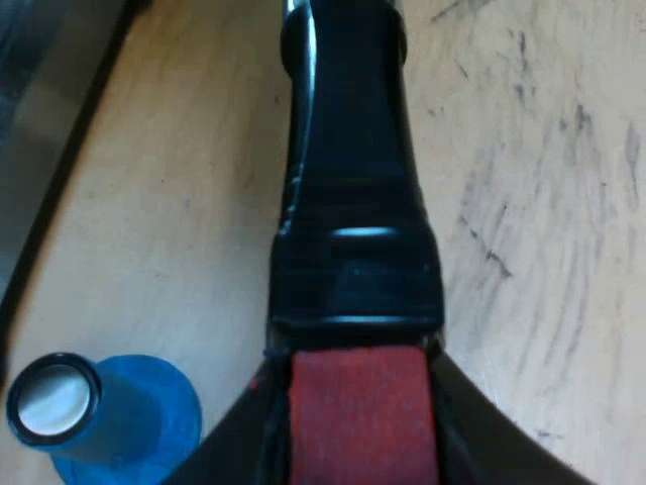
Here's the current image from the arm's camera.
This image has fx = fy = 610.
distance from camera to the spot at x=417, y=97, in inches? 10.7 in
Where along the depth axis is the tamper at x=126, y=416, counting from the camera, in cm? 17.5 cm
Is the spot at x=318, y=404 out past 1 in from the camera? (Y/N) Y
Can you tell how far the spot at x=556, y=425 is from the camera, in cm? 22.0 cm
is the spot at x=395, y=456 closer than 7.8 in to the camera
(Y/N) Y
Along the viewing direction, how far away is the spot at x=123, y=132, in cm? 26.6 cm
